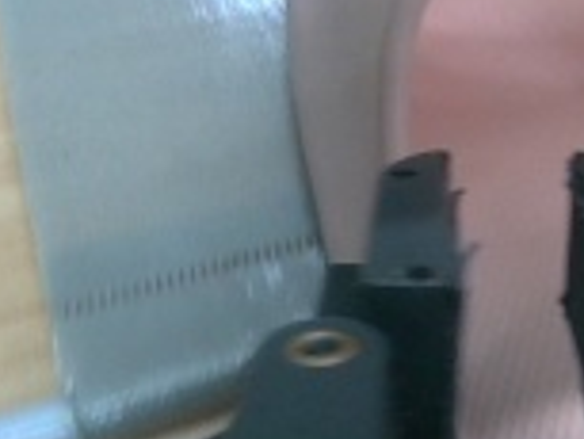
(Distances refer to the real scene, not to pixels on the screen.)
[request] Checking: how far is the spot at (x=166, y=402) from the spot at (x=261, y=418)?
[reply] roughly 9.7 cm
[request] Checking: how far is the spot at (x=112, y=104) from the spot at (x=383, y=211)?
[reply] roughly 12.1 cm
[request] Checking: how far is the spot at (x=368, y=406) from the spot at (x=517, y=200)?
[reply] roughly 11.3 cm
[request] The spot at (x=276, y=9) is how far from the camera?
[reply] roughly 21.6 cm
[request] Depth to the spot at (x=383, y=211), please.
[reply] roughly 9.6 cm
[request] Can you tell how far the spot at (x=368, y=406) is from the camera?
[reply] roughly 6.8 cm
